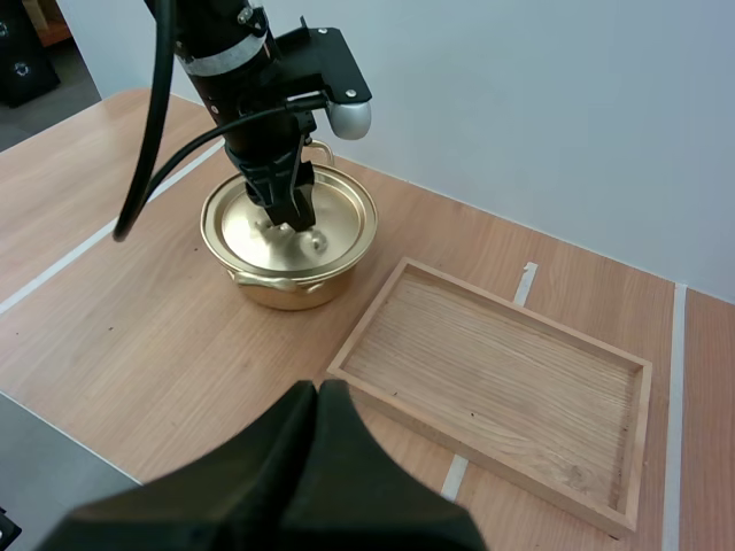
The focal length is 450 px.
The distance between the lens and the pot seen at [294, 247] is 40.8 cm.
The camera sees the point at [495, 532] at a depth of 33.3 cm.
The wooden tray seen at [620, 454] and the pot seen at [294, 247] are 33.3 cm apart.
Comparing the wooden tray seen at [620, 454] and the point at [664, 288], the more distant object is the point at [664, 288].
